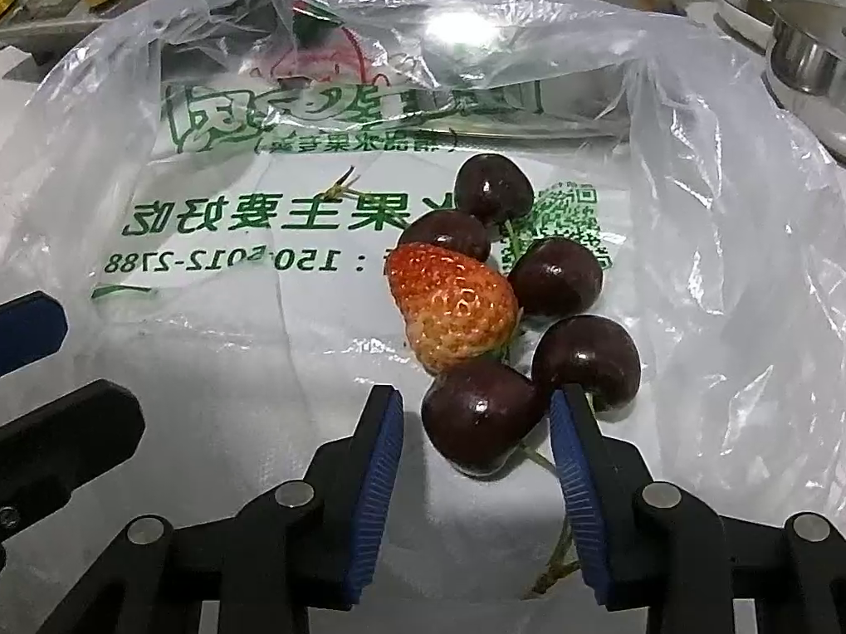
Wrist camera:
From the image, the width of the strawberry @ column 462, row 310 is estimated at 2.8 centimeters.
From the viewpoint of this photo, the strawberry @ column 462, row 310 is 12.7 centimeters away.
